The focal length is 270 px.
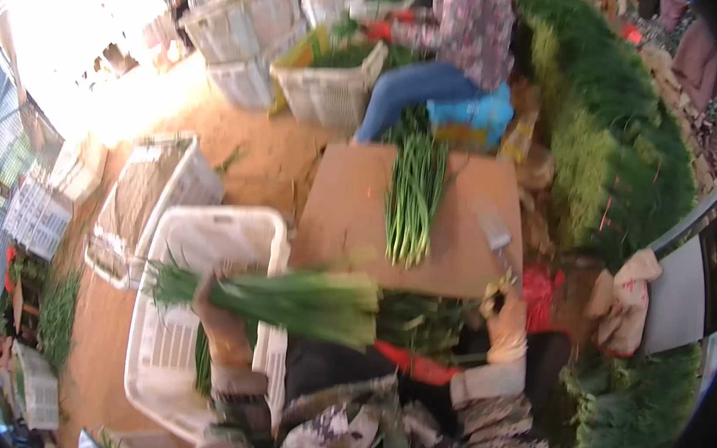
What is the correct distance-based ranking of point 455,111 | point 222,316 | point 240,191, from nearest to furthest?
point 222,316
point 455,111
point 240,191

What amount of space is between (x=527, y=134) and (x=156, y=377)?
5.535 ft

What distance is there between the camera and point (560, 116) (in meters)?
0.93

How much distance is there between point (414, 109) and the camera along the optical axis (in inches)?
42.21

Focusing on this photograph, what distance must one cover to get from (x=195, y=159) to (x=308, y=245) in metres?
0.61

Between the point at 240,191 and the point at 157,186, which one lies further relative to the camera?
the point at 240,191

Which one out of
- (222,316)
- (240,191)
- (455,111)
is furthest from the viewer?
(240,191)

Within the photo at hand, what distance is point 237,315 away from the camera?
0.38m

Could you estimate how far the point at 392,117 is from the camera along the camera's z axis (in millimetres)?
894

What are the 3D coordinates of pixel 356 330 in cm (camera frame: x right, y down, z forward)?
(-0.1, 17.9, 42.3)

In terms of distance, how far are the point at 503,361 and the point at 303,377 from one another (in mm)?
372

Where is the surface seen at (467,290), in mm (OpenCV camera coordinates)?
(274, 170, 619)

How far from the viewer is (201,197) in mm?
978

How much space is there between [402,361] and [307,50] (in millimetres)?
1447

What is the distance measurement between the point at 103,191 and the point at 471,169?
7.869 feet

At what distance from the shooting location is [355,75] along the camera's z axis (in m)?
0.95

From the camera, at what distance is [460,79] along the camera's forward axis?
2.650 ft

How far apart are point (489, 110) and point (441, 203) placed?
0.54m

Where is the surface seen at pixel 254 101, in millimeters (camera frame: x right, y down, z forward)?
(-622, -736, 1404)

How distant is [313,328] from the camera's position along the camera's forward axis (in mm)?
400

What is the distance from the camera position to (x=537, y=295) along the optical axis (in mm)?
775

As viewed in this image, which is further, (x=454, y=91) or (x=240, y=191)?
(x=240, y=191)
